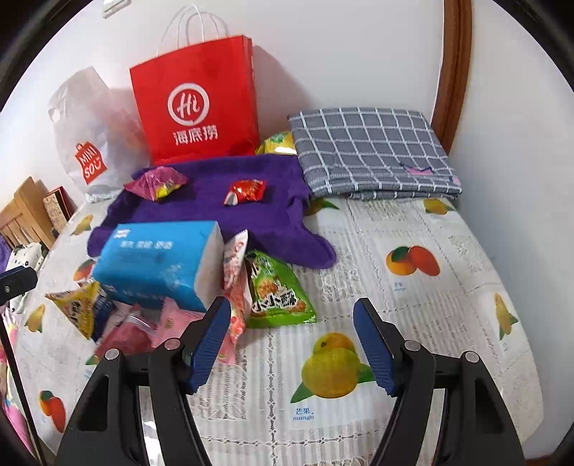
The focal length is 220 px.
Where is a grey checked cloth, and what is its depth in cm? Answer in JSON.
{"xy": [361, 152], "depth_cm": 37.5}
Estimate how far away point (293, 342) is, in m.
0.19
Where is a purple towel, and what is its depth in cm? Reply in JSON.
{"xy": [280, 214], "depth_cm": 30.5}
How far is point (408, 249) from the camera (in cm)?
26.7
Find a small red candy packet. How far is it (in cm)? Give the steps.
Pixel: (242, 191)
Edges: (226, 194), (265, 187)
Size in pixels = √((265 - 226)² + (194 - 187)²) = 40 px
Physical size ≈ 6.0 cm
Depth = focal length × physical size / size in pixels = 220 × 6.0 / 40 = 33.0 cm
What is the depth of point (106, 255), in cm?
19.1
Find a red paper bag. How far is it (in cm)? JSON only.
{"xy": [194, 93], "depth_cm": 29.0}
